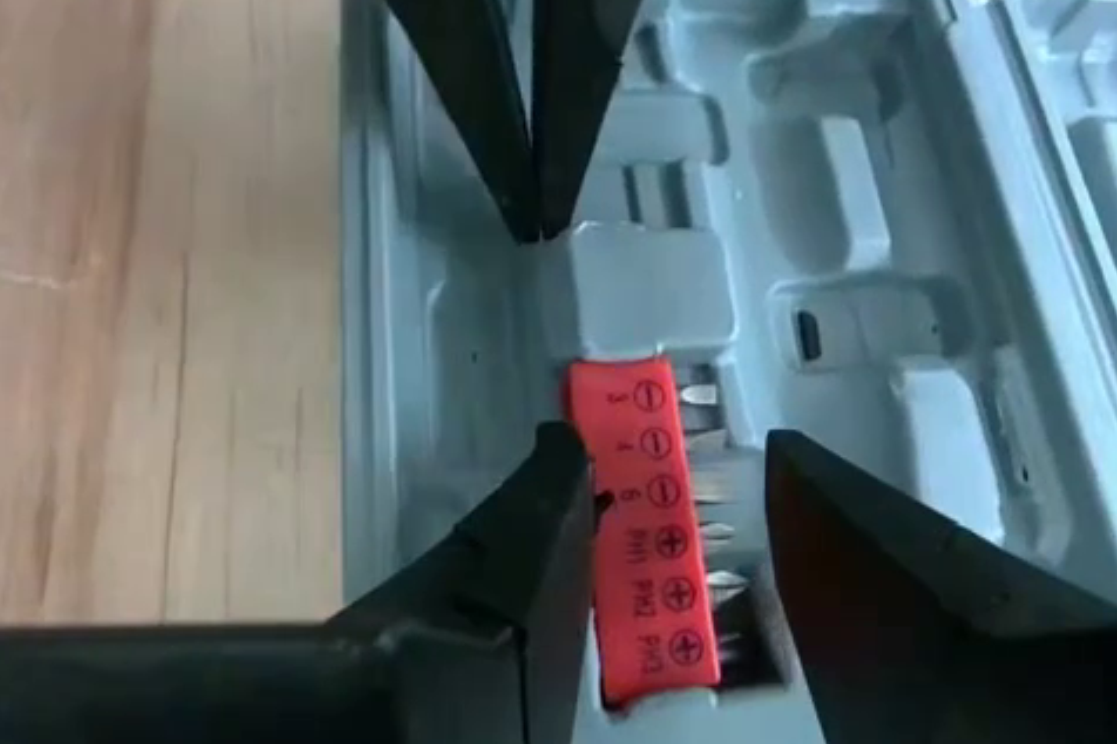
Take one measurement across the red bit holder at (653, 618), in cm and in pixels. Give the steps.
Real span ≈ 4.8 cm
Edges: (616, 364), (663, 689)
Span in the image = √((663 - 616)² + (689 - 364)²) = 328 px
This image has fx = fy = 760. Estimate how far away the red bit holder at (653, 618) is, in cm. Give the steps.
Depth = focal length · real span / span in the image = 760 · 4.8 / 328 = 11.1 cm
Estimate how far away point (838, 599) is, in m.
0.080
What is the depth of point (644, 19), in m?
0.158
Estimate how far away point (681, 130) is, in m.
0.151
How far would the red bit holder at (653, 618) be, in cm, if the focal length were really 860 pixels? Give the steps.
Depth = focal length · real span / span in the image = 860 · 4.8 / 328 = 12.6 cm
